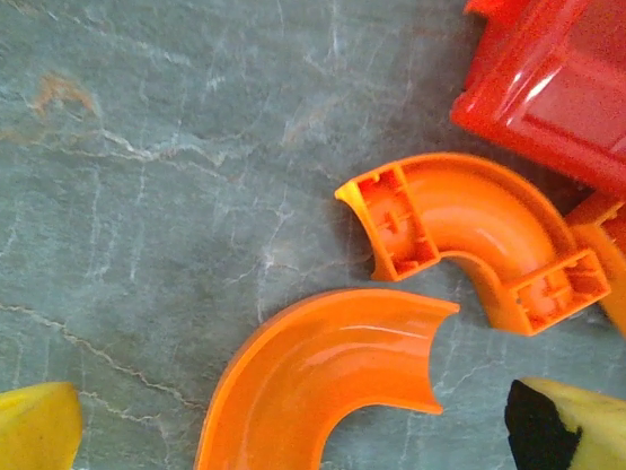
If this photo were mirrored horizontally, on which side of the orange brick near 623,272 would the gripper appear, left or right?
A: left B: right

B

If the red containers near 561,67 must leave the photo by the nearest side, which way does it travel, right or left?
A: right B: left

A

